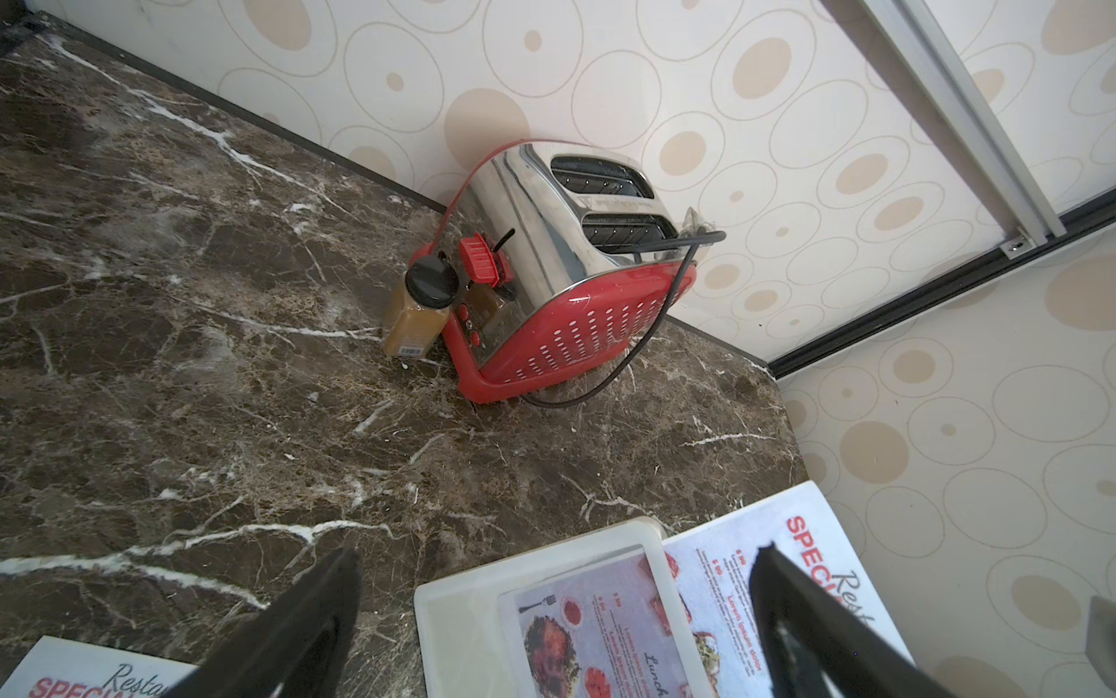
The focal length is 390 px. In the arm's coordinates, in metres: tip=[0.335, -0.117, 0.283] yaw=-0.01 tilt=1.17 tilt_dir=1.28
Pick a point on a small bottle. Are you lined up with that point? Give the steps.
Small bottle: at (424, 292)
Spot straight below the gripper: (350, 619)
Offset right in the picture ≈ -0.018 m, after correcting for the viewing angle (in raw pixels, the point is right of the landing spot)
Offset up in the picture ≈ 0.208 m
Picture right, in the arm's axes = (cos(yaw), sin(yaw)) = (cos(-0.01), sin(-0.01)) = (1.000, -0.010)
Picture up, in the arm's axes = (-sin(yaw), cos(yaw)) = (0.010, 1.000)
Move = offset right × picture right + offset up × picture up = -0.018 × (1.000, -0.010) + 0.208 × (0.010, 1.000) = (-0.016, 0.208) m
Target = tip + move = (0.335, -0.117) + (-0.016, 0.208) = (0.319, 0.091) m
Distance to move = √((-0.016)² + 0.208²) = 0.209 m
Lined up (within 0.02 m)? 0.209 ≥ 0.02, so no
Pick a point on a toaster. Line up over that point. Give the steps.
Toaster: at (560, 238)
Spot straight below the gripper: (350, 619)
Offset right in the picture ≈ 0.062 m
Offset up in the picture ≈ 0.238 m
Picture right, in the arm's axes = (cos(yaw), sin(yaw)) = (cos(-0.01), sin(-0.01)) = (1.000, -0.010)
Picture up, in the arm's axes = (-sin(yaw), cos(yaw)) = (0.010, 1.000)
Move = offset right × picture right + offset up × picture up = 0.062 × (1.000, -0.010) + 0.238 × (0.010, 1.000) = (0.064, 0.237) m
Target = tip + move = (0.335, -0.117) + (0.064, 0.237) = (0.399, 0.120) m
Distance to move = √(0.064² + 0.237²) = 0.245 m
Lined up before the move (within 0.02 m)? 0.245 ≥ 0.02, so no
